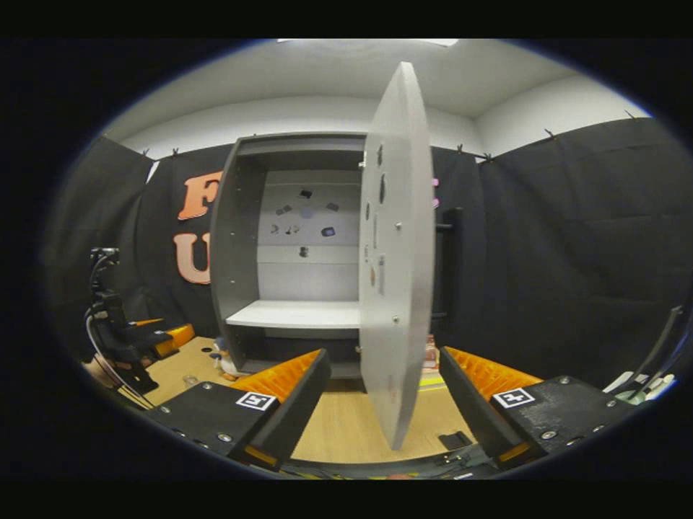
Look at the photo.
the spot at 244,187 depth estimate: 28.4cm
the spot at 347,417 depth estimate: 21.6cm
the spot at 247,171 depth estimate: 28.6cm
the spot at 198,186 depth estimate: 49.4cm
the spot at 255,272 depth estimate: 34.7cm
